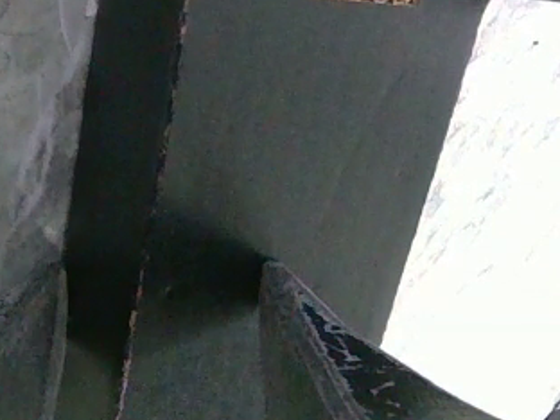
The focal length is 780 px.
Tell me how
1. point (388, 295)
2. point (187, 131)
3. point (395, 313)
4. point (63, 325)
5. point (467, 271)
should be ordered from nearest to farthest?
point (187, 131)
point (63, 325)
point (388, 295)
point (395, 313)
point (467, 271)

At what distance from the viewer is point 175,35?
4.46 inches

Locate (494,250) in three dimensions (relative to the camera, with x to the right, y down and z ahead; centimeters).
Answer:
(7.6, 1.4, 28.8)

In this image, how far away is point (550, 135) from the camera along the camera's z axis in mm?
280

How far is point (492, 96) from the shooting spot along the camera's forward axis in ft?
0.788

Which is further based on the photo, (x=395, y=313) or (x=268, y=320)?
(x=395, y=313)

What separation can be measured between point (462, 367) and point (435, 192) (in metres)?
0.101

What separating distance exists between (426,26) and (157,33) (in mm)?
59

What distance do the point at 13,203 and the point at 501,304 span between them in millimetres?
226

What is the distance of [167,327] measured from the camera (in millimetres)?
137

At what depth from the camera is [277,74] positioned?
0.129 metres

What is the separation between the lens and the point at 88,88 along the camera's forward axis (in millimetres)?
133

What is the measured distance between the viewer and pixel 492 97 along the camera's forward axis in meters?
0.240

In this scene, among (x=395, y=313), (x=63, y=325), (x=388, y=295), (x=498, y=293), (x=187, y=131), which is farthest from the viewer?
(x=498, y=293)

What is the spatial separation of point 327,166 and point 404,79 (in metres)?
0.023

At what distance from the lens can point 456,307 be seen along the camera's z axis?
28.6cm

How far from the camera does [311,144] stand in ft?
0.468

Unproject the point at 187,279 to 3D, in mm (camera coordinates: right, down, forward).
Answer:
(-16, 12, 135)

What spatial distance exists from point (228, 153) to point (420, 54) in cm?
4.8

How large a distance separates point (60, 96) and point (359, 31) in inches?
2.13

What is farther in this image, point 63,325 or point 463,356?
point 463,356

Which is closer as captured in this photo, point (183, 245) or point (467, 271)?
point (183, 245)

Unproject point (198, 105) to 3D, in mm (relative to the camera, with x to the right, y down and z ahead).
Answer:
(-13, -16, 120)
